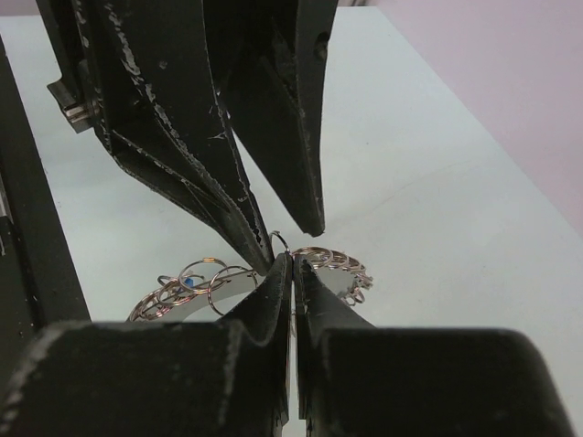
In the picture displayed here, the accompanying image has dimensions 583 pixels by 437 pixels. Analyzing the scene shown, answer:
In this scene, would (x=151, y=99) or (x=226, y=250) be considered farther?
(x=226, y=250)

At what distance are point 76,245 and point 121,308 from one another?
8.3cm

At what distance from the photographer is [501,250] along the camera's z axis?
51.9 centimetres

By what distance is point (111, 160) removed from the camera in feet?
1.39

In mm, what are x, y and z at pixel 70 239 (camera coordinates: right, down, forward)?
(-226, 22, 365)

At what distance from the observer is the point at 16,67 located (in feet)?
1.49

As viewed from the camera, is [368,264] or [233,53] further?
[368,264]

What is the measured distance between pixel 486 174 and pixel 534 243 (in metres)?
0.14

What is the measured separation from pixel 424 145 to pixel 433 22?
0.927 feet

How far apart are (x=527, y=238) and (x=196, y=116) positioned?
60.0 centimetres

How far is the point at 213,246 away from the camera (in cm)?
40.3

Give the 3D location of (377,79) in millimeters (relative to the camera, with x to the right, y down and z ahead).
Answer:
(158, -257, 655)

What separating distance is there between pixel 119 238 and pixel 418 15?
0.70 meters

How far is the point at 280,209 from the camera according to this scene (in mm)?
452

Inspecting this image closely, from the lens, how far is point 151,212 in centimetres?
40.2

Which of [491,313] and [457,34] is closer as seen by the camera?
[491,313]

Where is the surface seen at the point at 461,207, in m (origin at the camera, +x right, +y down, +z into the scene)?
(0.262, -0.016, 0.544)

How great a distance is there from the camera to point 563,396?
0.42 metres

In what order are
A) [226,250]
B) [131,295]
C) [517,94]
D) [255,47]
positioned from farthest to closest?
[517,94], [226,250], [131,295], [255,47]

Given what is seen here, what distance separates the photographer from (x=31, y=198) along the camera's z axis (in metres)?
0.38

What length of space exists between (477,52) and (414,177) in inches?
11.48

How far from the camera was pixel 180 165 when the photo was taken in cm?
13.1

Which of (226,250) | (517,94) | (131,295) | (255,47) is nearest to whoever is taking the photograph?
(255,47)
